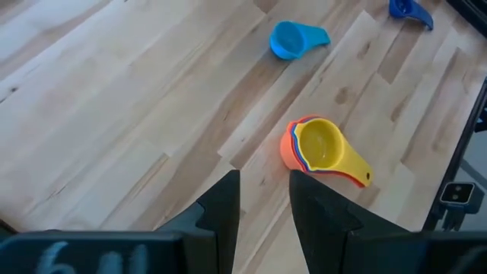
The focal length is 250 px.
Gripper needs to go left or right to reach the blue cup at (297, 37)?
Answer: right
Straight-line distance, gripper fingertips to the yellow cup at (329, 156), in inches? Round it.
Answer: 11 inches
How far must the jaws travel forward to reach the level of the blue cup at (297, 37), in inches? Round it.
Answer: 14 inches
